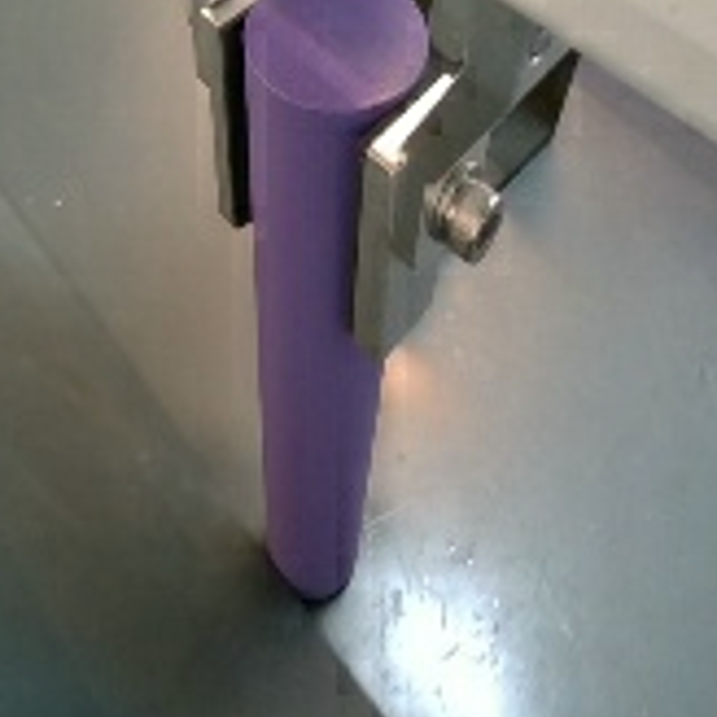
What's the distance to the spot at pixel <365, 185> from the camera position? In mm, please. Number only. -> 118
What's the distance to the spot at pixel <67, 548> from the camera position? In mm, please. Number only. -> 168
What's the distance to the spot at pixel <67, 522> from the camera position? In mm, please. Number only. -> 174
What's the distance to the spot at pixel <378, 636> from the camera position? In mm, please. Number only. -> 232
